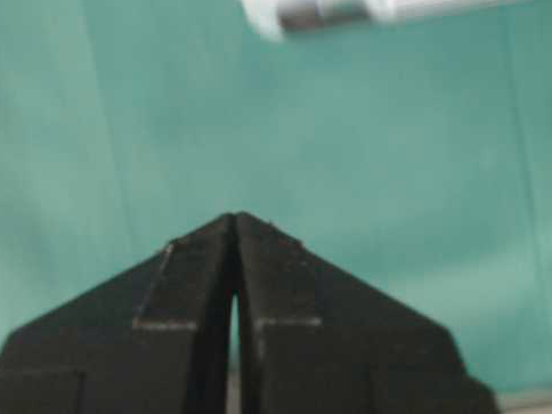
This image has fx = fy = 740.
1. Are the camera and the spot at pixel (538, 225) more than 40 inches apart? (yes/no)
No.
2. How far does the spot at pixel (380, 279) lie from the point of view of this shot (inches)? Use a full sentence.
From where the picture was taken, the spot at pixel (380, 279) is about 17.8 inches away.
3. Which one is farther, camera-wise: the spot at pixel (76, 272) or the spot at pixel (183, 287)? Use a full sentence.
As for the spot at pixel (76, 272) and the spot at pixel (183, 287), the farther away is the spot at pixel (76, 272).
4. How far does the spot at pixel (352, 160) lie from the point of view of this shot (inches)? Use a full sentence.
The photo places the spot at pixel (352, 160) at a depth of 17.5 inches.
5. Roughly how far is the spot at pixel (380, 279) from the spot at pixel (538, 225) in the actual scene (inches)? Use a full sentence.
The spot at pixel (380, 279) and the spot at pixel (538, 225) sit about 3.9 inches from each other.
